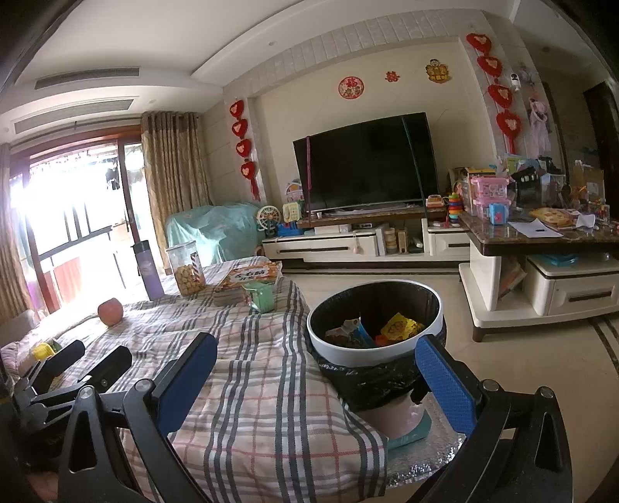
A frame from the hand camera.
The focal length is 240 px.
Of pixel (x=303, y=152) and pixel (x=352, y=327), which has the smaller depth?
pixel (x=352, y=327)
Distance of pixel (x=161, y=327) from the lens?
approximately 0.459 m
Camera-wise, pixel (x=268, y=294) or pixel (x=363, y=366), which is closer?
pixel (x=363, y=366)
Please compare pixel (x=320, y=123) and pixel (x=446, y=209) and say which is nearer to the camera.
pixel (x=446, y=209)
